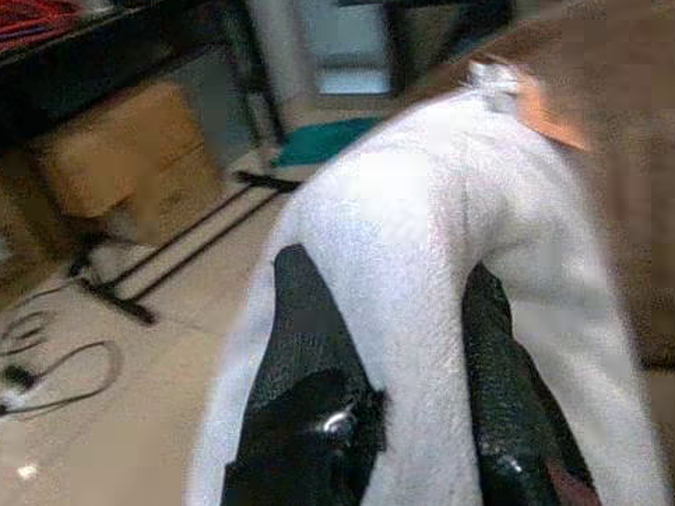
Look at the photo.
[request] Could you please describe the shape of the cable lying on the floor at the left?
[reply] Curved into loose loops
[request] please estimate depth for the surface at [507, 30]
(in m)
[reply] 0.578 meters
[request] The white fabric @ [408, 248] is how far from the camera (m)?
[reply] 0.065 meters
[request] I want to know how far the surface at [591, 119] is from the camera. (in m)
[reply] 0.519 meters
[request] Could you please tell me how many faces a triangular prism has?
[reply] A triangular prism has five faces.
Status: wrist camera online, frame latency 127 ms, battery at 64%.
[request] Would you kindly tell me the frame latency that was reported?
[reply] 127 ms
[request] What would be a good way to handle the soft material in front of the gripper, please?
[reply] Please grasp a fold of it gently and lift slowly so that it doesn't snag or slip.
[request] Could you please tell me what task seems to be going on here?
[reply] The gripper appears to be handling a large piece of pale, soft fabric.
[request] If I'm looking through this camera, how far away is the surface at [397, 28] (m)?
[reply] 0.853 meters
